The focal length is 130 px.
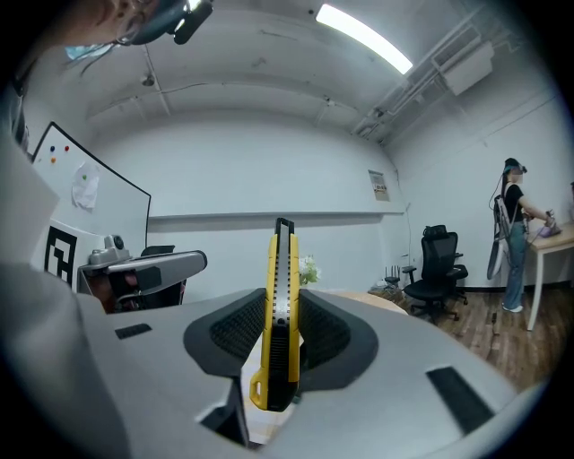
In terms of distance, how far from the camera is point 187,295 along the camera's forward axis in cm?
115.1

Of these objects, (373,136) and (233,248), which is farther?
(373,136)

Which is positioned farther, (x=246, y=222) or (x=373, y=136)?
(x=373, y=136)

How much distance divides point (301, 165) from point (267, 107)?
1.10m

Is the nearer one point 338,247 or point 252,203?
point 252,203

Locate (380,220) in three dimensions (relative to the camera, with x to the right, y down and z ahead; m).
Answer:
(1.608, -0.092, 2.014)

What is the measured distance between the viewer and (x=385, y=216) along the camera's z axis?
2.01 m

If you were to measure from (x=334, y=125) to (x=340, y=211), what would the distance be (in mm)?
1667

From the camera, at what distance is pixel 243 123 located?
5.112 feet

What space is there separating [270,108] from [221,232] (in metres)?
1.92

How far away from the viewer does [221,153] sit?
1.40m

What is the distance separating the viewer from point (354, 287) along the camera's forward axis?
65.61 inches

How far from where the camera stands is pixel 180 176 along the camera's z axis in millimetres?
1229

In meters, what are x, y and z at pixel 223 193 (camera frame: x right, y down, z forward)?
(-0.650, -0.340, 1.329)

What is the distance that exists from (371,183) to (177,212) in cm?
269.8

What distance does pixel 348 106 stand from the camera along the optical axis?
153.2 centimetres

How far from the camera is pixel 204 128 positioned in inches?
55.02
